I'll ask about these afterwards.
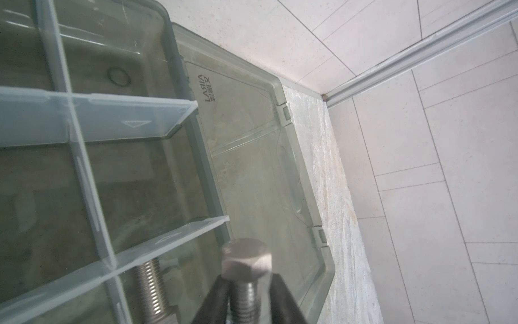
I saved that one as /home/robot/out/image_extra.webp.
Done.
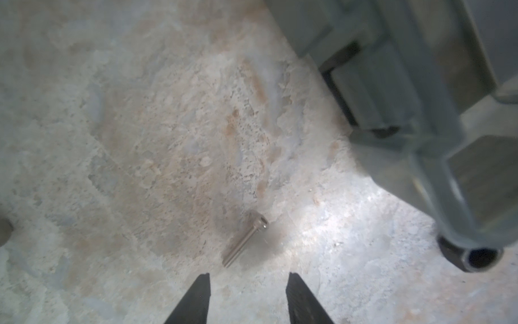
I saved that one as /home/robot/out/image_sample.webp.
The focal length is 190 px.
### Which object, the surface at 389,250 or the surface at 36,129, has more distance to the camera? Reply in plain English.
Of the surface at 389,250 and the surface at 36,129, the camera is farther from the surface at 389,250.

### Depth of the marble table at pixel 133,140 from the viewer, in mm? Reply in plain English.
Looking through the camera, the marble table at pixel 133,140 is about 90 mm away.

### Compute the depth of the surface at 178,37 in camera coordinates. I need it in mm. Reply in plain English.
Looking through the camera, the surface at 178,37 is about 83 mm away.

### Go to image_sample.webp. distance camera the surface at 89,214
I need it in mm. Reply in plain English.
The surface at 89,214 has a depth from the camera of 95 mm.

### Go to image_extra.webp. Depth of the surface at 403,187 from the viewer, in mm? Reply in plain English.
The surface at 403,187 appears at a camera distance of 482 mm.

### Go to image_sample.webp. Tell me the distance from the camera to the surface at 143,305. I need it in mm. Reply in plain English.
The camera is separated from the surface at 143,305 by 108 mm.

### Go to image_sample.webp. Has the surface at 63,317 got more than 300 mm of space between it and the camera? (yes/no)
no

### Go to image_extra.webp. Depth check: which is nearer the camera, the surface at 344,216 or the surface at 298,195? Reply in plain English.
Of the surface at 344,216 and the surface at 298,195, nearest the camera position is the surface at 298,195.

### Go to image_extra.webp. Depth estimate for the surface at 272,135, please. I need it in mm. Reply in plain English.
The camera sees the surface at 272,135 at a depth of 268 mm.

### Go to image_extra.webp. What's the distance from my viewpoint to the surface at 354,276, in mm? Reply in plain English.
The camera is separated from the surface at 354,276 by 363 mm.

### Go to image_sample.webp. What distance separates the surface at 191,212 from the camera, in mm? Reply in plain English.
The range from the camera to the surface at 191,212 is 99 mm.

